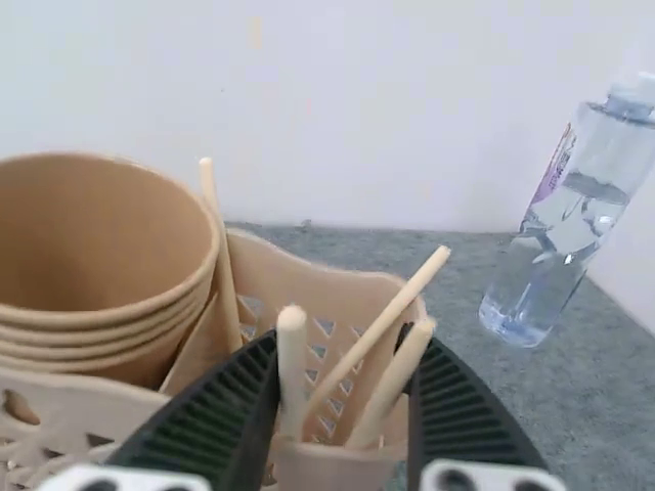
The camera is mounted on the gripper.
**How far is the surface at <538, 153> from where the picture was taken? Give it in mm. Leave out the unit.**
599

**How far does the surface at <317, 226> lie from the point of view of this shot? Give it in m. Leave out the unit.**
0.559

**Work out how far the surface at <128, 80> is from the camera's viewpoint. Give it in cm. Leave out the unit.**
42.8

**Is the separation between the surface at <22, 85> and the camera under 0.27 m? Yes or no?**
No

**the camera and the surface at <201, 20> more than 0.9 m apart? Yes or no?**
No

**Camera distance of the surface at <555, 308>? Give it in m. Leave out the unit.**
0.407

